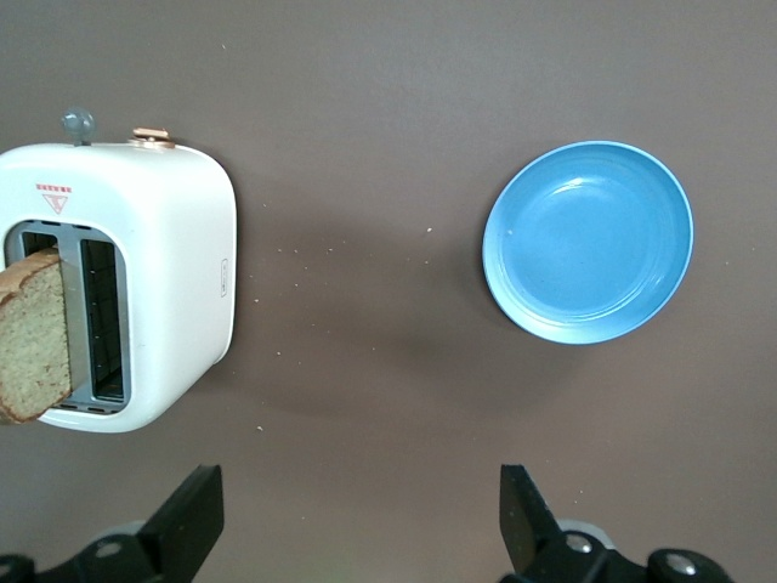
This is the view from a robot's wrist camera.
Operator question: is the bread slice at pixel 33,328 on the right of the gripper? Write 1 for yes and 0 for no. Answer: 0
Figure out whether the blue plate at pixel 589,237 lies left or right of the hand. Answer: Right.
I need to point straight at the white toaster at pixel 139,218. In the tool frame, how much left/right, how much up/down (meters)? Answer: Left: 0.166 m, up: 0.102 m.
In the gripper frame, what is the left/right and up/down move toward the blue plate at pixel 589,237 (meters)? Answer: Right: 0.206 m, up: 0.094 m.
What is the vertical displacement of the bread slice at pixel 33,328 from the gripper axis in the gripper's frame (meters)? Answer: Up: 0.027 m.
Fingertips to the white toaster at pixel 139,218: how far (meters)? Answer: 0.257 m.
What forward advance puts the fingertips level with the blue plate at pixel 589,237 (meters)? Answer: 0.312 m.
